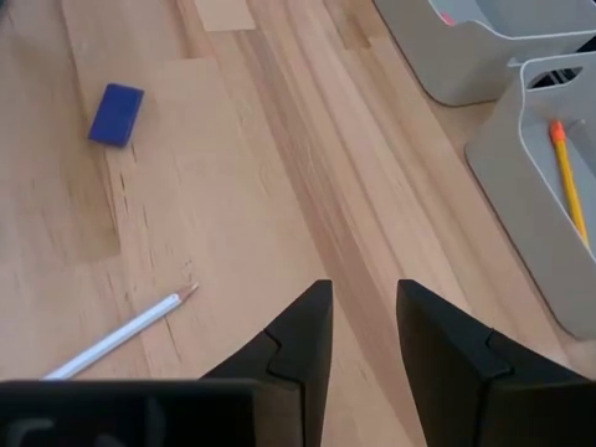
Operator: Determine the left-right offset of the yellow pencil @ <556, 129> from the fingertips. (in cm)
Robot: right 19.2 cm
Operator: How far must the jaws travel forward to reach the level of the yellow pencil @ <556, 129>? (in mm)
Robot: roughly 272 mm
